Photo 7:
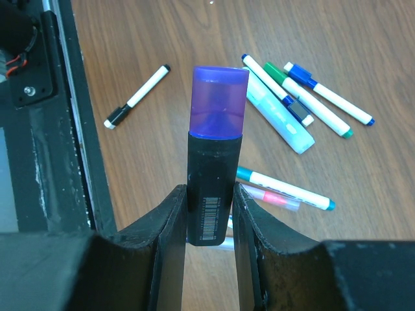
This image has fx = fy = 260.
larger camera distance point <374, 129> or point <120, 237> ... point <374, 129>
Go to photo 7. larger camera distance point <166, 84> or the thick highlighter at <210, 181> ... point <166, 84>
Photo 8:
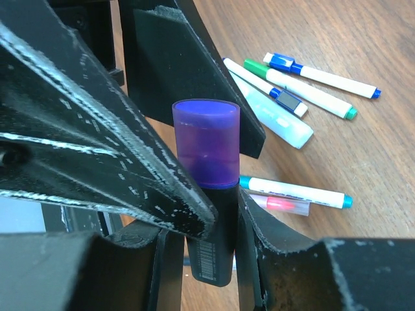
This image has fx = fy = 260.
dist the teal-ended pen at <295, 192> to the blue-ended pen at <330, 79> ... 110 millimeters
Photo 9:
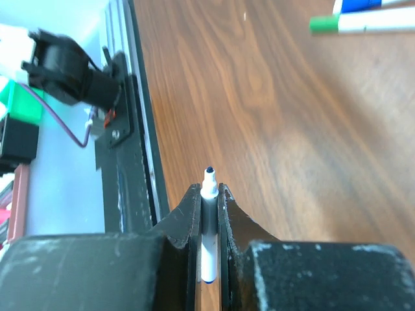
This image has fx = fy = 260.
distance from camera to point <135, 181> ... 399 millimeters
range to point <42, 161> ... 661 millimeters
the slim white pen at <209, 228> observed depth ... 122 millimeters
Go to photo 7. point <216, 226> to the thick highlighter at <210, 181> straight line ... 31 millimeters
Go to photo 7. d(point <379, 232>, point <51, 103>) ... 442 millimeters
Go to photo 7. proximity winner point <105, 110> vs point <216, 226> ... point <216, 226>
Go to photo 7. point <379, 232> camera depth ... 262 millimeters
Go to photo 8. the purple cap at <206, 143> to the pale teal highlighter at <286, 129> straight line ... 165 millimeters
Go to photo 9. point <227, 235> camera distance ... 79 millimeters
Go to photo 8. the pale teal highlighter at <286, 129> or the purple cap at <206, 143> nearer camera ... the purple cap
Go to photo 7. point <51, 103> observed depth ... 359 millimeters
